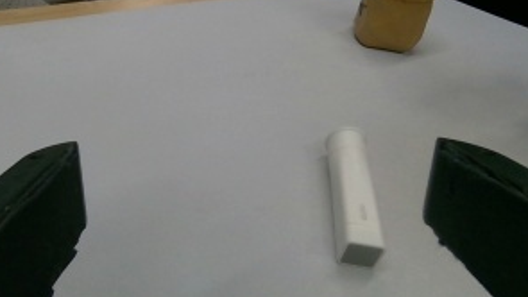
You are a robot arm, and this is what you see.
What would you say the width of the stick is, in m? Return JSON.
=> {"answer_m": 0.023}
